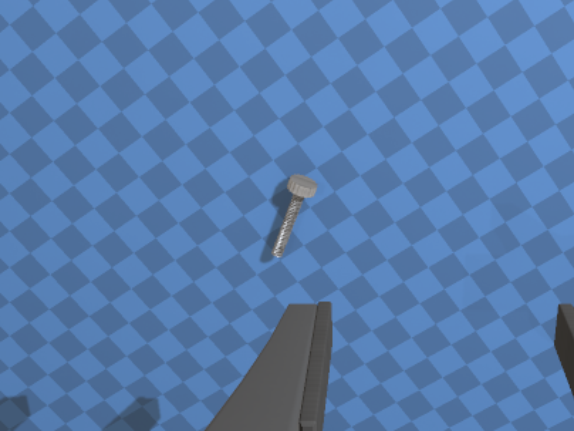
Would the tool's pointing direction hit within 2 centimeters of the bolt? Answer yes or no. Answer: no
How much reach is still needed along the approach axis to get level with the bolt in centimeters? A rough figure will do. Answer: Around 11 centimeters forward.
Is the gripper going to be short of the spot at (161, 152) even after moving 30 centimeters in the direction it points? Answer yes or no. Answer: no
